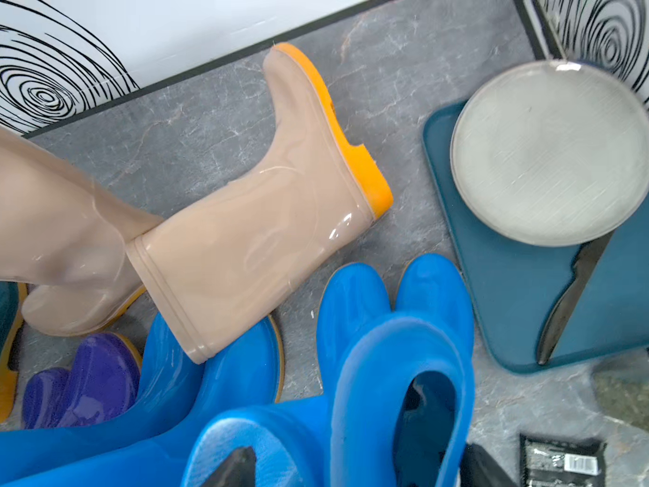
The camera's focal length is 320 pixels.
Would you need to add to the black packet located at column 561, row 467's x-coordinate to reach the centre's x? No
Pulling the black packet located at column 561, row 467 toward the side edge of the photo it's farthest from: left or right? Left
